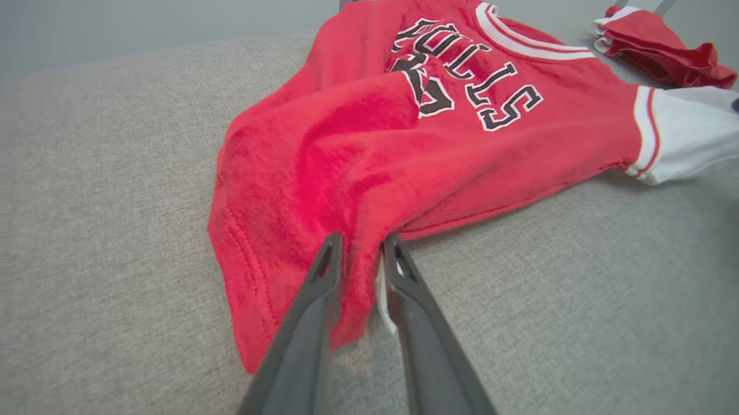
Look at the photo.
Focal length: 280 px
Input: Can you estimate how far pixel 176,29 is from pixel 539,319? (in centimetres) A rough figure will do.
Output: 63cm
Input: what is distance of pixel 656,192 to the camera
(in centimetres) A rough figure will do.
Output: 23cm
Input: Where along the depth axis is pixel 83,128, counting from the camera? (in centimetres) A rough figure will do.
Output: 18cm
Input: How far off is pixel 218,342 from whoever took this picture? (in centimetres) A rough figure will do.
Output: 12cm
Input: What distance is pixel 587,135 from the camera at? (in centimetres) A rough figure will do.
Output: 19cm
